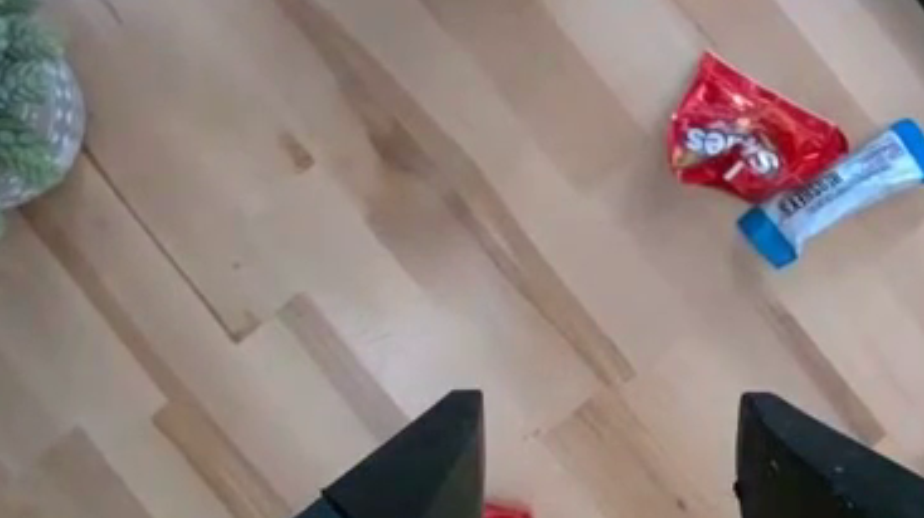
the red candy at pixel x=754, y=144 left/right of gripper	right
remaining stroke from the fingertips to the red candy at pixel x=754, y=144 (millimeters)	281
